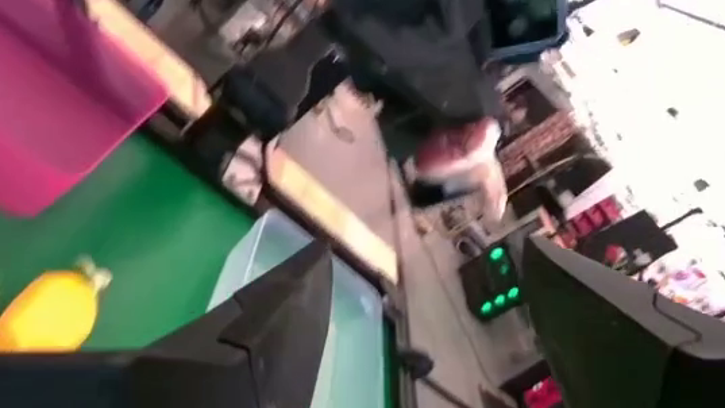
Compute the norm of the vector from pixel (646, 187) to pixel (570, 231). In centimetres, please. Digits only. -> 71
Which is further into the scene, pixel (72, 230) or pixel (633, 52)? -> pixel (633, 52)
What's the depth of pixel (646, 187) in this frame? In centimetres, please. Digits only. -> 350
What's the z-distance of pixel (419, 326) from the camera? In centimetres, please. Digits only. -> 263
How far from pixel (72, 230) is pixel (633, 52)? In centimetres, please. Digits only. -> 497
